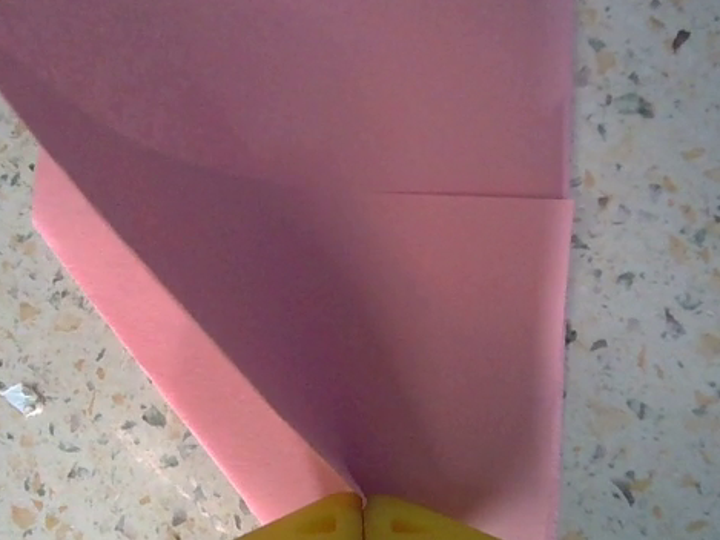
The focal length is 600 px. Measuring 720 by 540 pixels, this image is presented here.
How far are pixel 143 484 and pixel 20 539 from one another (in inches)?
1.10

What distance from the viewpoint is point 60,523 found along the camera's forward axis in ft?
0.348

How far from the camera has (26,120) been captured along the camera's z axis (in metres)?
0.120

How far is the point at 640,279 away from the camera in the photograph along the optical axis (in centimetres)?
9.0

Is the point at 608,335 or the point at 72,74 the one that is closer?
the point at 608,335

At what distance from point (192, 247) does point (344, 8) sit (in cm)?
4.9

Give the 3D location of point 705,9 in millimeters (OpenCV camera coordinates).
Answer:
(53, -40, 94)

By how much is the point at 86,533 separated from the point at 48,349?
35mm

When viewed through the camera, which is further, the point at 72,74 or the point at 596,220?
the point at 72,74

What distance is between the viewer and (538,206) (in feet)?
0.306

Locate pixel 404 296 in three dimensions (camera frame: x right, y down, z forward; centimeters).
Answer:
(0.7, 0.4, 9.5)

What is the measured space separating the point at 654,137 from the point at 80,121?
0.332 feet

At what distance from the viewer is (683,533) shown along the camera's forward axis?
0.274 feet

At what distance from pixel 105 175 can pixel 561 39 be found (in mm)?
83

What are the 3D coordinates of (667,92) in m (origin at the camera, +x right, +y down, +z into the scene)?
(0.047, -0.027, 0.093)

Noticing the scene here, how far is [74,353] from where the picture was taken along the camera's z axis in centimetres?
11.0

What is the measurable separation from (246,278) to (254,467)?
0.032 metres

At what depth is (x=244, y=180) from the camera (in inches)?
4.15

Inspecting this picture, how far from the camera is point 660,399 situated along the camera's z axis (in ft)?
0.285

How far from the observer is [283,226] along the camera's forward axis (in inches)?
4.03

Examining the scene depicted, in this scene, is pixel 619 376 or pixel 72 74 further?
pixel 72 74
